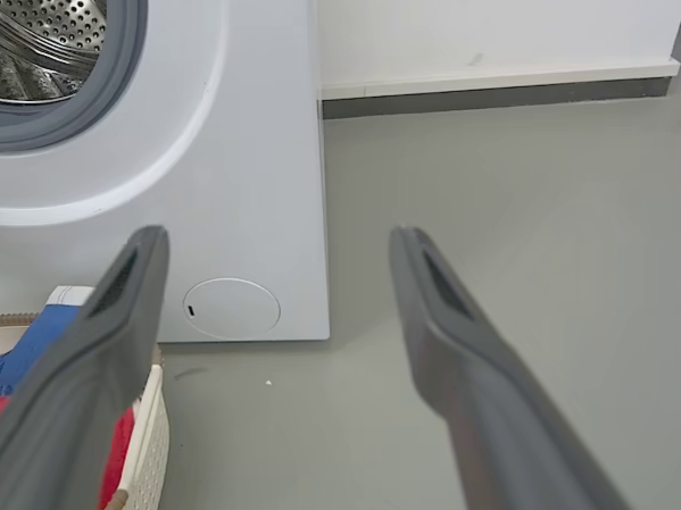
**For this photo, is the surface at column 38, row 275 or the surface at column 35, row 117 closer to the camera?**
The surface at column 35, row 117.

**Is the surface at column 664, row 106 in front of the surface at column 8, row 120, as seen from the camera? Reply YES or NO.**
NO.

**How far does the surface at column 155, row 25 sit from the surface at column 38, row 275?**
33.1 centimetres.

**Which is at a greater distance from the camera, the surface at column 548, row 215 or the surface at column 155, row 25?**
The surface at column 548, row 215.

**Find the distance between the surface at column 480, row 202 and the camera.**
93.7 centimetres.

